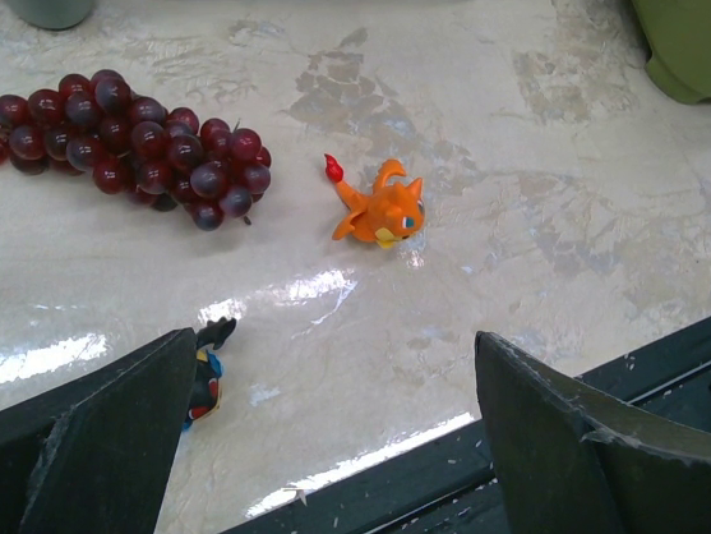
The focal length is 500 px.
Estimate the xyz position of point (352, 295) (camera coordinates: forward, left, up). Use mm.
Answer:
(362, 2, -21)

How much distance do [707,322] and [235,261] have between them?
1.396 feet

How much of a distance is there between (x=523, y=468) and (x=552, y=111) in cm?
43.6

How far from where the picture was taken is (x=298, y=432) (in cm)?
32.6

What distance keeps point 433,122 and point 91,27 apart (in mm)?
273

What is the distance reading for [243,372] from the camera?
327 mm

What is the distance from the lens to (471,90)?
0.45 metres

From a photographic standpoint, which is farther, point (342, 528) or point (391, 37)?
point (391, 37)

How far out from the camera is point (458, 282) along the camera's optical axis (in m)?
0.39

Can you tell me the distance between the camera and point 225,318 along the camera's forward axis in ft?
1.09

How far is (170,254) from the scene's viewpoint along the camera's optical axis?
0.33 meters

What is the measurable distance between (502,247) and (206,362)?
254 millimetres

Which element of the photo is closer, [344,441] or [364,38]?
[344,441]

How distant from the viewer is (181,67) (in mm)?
373

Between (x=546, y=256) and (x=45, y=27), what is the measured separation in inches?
16.51

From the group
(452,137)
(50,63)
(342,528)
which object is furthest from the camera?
(452,137)

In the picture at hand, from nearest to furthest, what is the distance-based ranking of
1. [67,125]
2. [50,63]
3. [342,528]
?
[67,125], [342,528], [50,63]

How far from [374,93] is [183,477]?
1.046ft

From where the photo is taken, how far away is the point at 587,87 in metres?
0.49

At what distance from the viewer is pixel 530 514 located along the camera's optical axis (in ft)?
0.34

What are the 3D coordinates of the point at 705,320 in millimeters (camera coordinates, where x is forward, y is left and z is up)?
(452, -323, -49)

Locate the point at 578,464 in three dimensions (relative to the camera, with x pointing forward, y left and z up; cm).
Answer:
(8.1, -3.7, -3.2)

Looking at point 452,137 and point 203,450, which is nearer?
point 203,450
